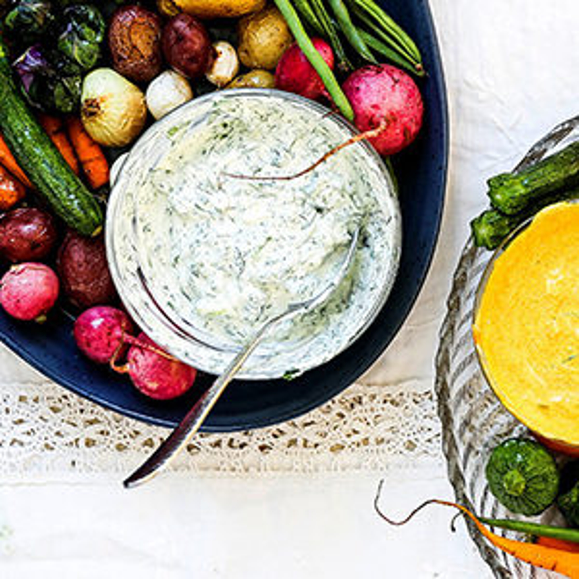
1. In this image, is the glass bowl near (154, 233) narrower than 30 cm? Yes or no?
yes
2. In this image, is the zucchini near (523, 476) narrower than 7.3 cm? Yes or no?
yes
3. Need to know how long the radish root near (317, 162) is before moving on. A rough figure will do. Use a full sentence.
The object referred to as the radish root near (317, 162) is roughly 7 cm long.
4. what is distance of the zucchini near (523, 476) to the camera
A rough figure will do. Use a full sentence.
From where the picture was taken, the zucchini near (523, 476) is about 69 cm away.
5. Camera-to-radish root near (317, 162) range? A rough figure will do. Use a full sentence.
The radish root near (317, 162) appears at a camera distance of 70 cm.
